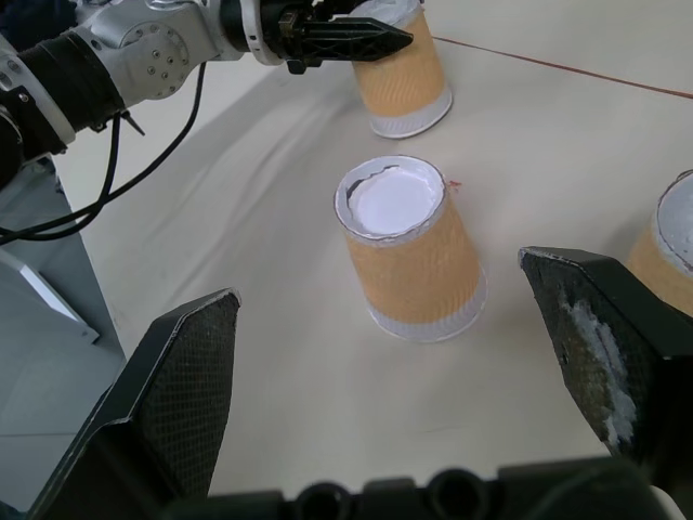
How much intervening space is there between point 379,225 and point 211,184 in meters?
0.232

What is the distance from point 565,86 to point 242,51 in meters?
0.255

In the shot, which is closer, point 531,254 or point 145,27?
point 531,254

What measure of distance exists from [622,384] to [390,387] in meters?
0.167

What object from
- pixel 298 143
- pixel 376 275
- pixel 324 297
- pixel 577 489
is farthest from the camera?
pixel 298 143

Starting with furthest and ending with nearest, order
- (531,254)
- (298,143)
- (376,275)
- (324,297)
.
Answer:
(298,143)
(324,297)
(376,275)
(531,254)

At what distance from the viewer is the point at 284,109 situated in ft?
1.363

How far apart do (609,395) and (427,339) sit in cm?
16.6

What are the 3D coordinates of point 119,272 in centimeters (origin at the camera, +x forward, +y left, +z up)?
(34.6, 18.1, -1.0)

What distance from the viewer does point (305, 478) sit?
0.210m

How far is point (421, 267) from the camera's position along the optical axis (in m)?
0.200

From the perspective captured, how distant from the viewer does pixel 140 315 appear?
1.022 ft

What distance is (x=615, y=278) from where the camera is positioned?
71 mm

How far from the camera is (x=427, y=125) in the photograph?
33.4cm

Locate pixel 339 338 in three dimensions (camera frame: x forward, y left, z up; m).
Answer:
(0.250, 0.001, -0.046)

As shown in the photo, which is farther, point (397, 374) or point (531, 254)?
point (397, 374)

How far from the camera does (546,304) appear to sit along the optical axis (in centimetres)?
9.1

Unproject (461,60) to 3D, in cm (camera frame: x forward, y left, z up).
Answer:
(38.0, -10.9, 18.0)

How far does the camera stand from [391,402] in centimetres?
22.0

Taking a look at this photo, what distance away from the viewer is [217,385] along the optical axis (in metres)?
0.084

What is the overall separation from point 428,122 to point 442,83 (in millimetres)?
32

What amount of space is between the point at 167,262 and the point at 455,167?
0.757 ft

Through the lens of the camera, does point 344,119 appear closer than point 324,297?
No
